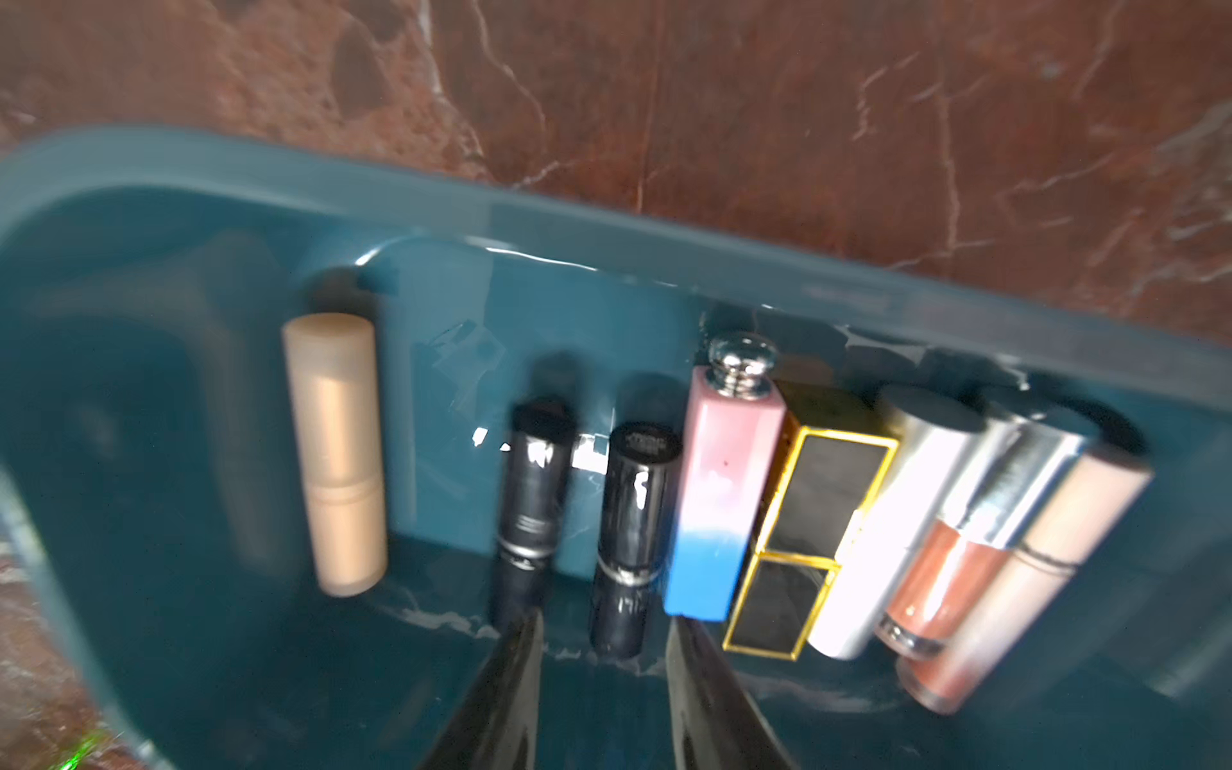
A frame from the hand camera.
### In the wrist camera's frame, what's the left/right, up/down and forward/back translation from the black lipstick at pixel (631, 534) to the storage box at pixel (600, 225)?
left: 0.3 inches / up: 2.1 inches / back: 3.0 inches

### Is the black lipstick more than 1.8 inches wide from edge to edge? True or false?
false

